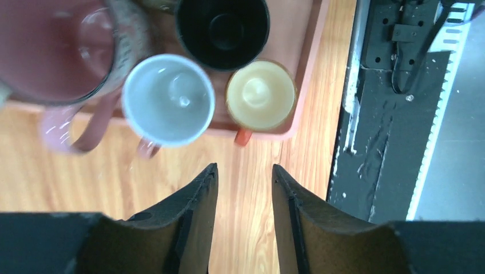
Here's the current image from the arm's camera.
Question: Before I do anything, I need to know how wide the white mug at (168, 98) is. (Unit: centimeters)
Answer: 6.7 centimeters

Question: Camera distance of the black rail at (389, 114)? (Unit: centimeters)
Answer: 30.2 centimeters

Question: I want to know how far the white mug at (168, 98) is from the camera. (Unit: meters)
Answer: 0.256 meters

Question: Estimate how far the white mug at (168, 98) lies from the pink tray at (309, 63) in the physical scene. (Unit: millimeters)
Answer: 148 millimeters

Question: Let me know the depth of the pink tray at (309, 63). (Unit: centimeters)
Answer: 24.7 centimeters

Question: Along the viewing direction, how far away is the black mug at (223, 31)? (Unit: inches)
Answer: 9.8 inches

